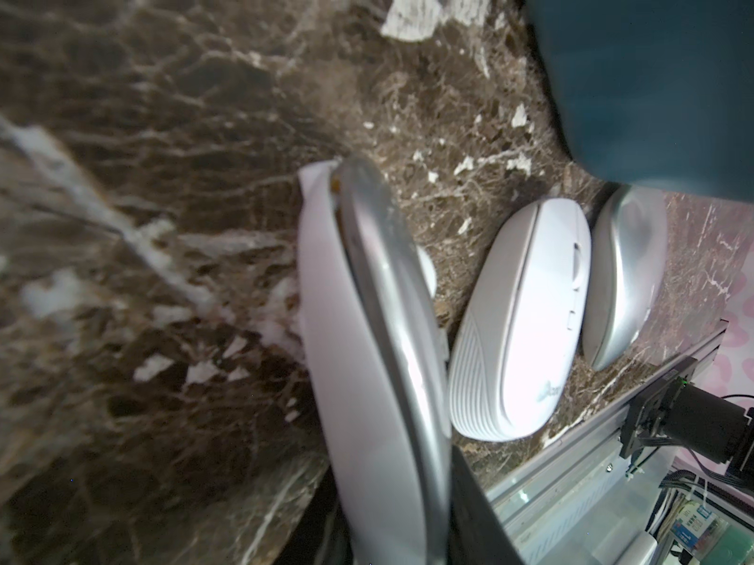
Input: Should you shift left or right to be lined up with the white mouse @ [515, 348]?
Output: right
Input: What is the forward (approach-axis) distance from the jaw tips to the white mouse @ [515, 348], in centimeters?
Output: 3 cm
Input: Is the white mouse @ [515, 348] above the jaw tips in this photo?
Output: yes
